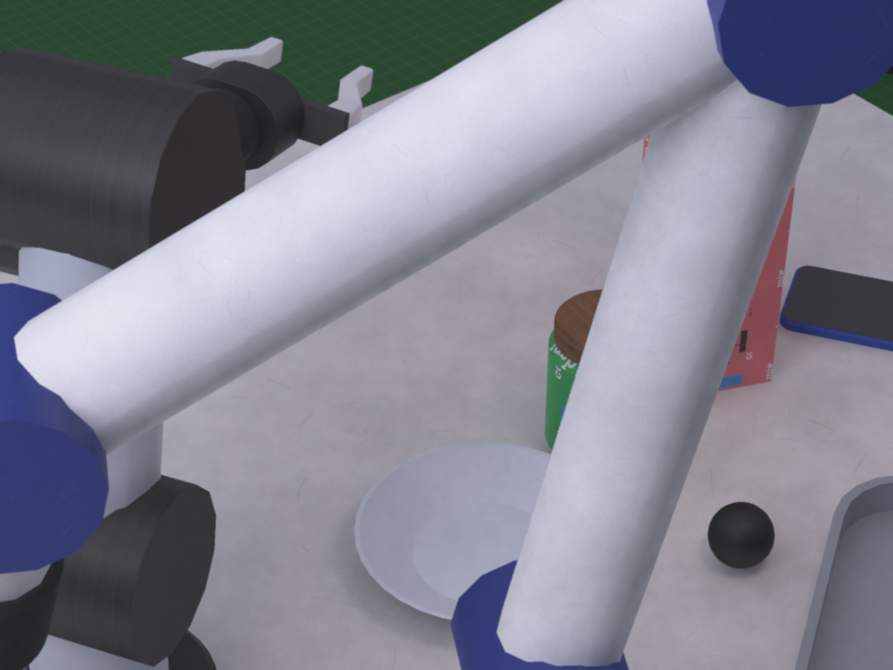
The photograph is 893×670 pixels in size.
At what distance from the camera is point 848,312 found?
1526mm

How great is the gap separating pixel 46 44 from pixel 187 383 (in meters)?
2.227

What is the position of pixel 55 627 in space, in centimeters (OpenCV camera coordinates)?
(-19.7, 14.7, 112.7)

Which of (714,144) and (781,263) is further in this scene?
(781,263)

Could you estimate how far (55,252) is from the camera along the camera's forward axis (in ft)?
3.445

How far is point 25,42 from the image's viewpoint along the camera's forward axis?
297.2 centimetres

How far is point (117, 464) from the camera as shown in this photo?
109.9cm

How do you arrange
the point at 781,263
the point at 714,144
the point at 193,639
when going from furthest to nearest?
the point at 781,263 → the point at 193,639 → the point at 714,144

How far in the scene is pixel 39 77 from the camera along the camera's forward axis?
1.042 meters

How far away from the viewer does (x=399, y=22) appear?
3.018m

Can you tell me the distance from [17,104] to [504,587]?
316mm

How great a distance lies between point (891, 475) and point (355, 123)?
424mm

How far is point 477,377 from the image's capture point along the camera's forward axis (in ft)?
4.862

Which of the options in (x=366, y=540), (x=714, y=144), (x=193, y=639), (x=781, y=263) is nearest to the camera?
(x=714, y=144)

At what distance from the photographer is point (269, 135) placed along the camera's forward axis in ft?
3.952

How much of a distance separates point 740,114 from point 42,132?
1.169 ft

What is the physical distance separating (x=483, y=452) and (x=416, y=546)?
7.9 cm

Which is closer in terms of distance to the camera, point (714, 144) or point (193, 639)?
point (714, 144)

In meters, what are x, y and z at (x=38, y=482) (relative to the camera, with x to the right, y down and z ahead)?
(-0.148, 0.053, 0.813)

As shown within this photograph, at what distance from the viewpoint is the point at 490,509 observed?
1376mm

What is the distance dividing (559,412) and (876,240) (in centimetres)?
34.2

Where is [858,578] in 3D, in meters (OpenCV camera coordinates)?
(0.245, 0.144, 1.332)

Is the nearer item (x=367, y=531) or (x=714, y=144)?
(x=714, y=144)
